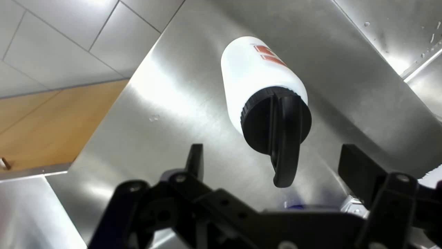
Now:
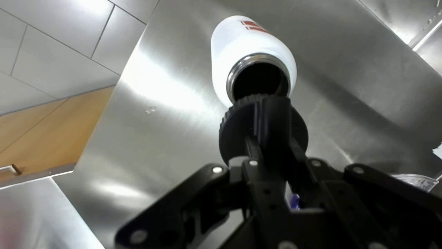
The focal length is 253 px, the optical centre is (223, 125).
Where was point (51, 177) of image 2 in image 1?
[44, 176]
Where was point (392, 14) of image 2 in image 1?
[389, 45]
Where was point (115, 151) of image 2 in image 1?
[113, 155]
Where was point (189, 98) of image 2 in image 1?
[193, 110]
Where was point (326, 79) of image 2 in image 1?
[326, 104]
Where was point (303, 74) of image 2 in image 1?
hidden
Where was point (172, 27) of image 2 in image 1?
[184, 41]
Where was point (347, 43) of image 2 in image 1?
[349, 72]
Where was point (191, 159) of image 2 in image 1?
hidden
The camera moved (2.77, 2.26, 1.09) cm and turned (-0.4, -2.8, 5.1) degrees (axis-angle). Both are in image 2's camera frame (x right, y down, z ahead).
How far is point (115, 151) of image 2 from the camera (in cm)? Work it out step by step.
Match in image 1: (113, 155)
Lens distortion: small
Without the rotation = (113, 155) rotated by (0.4, 2.8, -5.1) degrees = (130, 162)
Disparity in x = 130 - 115 = 15 px
Pixels from centre = 130 - 223 = -93 px
Depth = (focal length * move right - pixels from centre * move ahead) / disparity = (253 * 2.77 - (-93) * 1.09) / 15 = (700.81 - (-101.37)) / 15 = 802.18 / 15 = 53.5 cm
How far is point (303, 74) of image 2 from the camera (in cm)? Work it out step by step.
Match in image 1: hidden, so can't triangulate
Estimated depth ≈ 48.6 cm
